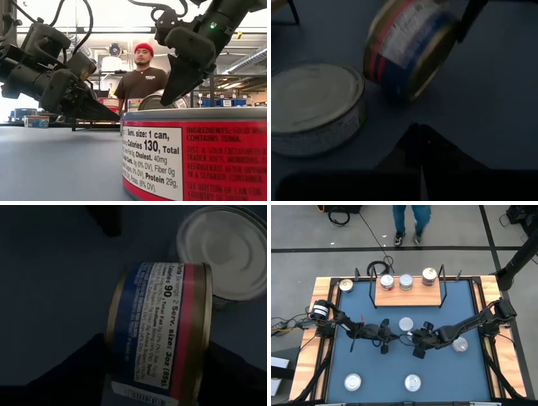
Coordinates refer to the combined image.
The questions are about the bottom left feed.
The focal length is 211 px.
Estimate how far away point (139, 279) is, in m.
0.10
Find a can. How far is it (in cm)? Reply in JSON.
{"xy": [159, 336], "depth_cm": 8.4}
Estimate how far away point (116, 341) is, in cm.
8.9
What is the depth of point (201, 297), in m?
0.09
